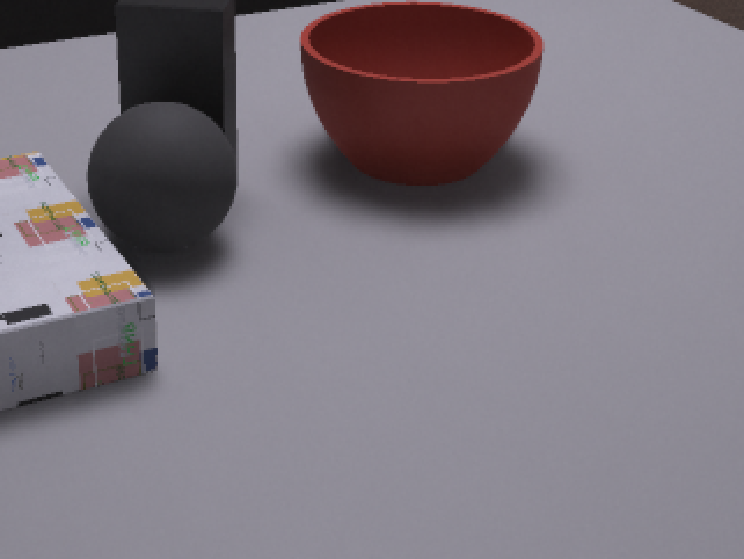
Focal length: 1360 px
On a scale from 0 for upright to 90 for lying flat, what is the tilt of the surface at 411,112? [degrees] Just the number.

10

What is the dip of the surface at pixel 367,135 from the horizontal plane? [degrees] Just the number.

68

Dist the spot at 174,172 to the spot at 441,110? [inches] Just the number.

5

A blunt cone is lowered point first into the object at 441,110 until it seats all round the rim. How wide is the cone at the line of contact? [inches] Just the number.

4

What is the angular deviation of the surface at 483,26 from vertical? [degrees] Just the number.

6

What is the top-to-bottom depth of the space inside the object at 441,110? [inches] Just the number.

2

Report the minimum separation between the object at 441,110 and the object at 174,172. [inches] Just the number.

2

